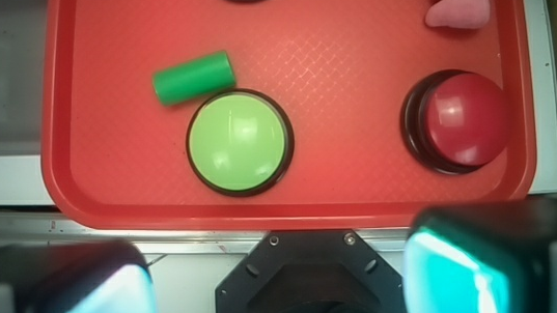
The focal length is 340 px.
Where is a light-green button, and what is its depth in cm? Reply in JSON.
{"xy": [239, 142], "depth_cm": 25.4}
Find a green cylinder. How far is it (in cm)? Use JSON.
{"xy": [192, 79], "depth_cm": 26.3}
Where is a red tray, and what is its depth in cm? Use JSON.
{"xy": [280, 210], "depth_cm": 27.8}
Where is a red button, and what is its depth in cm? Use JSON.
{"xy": [465, 118], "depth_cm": 25.9}
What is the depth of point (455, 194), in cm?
28.9
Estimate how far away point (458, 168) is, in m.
0.272
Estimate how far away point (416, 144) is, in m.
0.278
